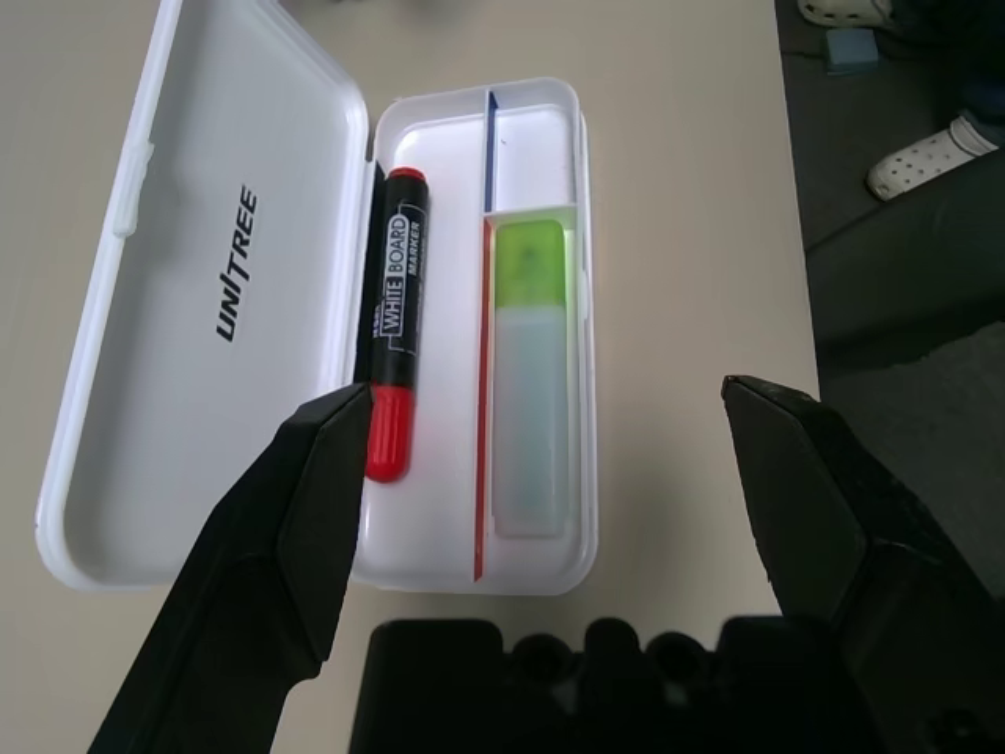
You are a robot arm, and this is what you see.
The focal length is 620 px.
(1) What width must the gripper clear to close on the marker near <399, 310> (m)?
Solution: 0.016 m
